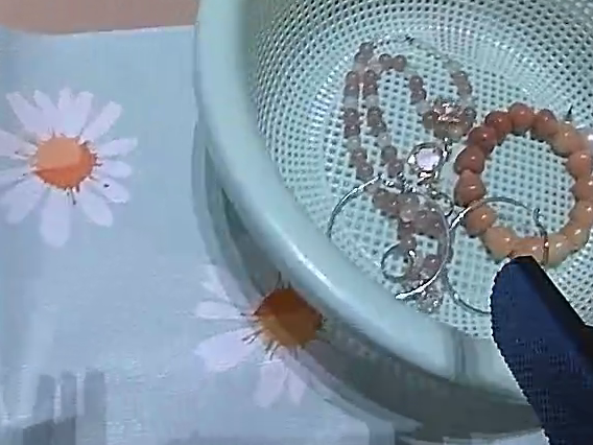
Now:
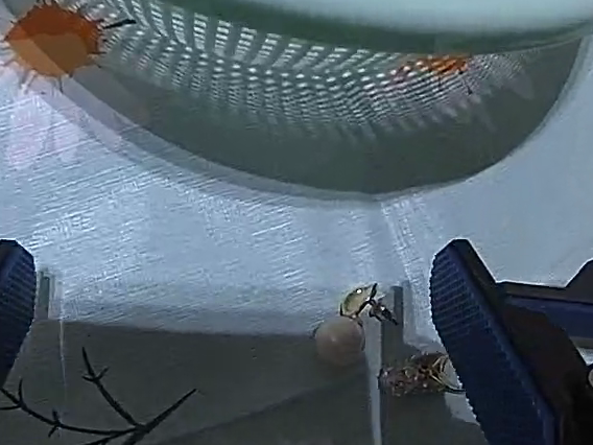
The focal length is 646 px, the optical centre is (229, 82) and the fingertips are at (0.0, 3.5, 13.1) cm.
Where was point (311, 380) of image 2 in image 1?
out of view
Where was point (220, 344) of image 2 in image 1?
out of view
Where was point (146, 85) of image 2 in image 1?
[352, 356]
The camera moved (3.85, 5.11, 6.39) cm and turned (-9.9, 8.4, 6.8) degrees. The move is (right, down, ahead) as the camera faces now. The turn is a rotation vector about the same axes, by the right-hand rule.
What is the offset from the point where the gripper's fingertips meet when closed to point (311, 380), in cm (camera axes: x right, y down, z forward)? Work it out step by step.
Match in image 1: out of view, so can't triangulate
Depth ≈ 13.1 cm
Right of the camera ≈ 1.8 cm
Down from the camera ≈ 6.6 cm
Offset = (right, down, depth) − fingertips = (1.8, 6.6, 13.1) − (0.0, 3.5, 13.1) = (1.8, 3.1, 0.0) cm
Would the fingertips close on that exact spot? no
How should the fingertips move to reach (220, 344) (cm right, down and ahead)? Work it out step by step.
Match in image 1: out of view, so can't triangulate
Depth ≈ 13.3 cm
Right of the camera ≈ -0.2 cm
Down from the camera ≈ 5.7 cm
Offset = (right, down, depth) − fingertips = (-0.2, 5.7, 13.3) − (0.0, 3.5, 13.1) = (-0.2, 2.2, 0.2) cm
Would the fingertips close on that exact spot? no
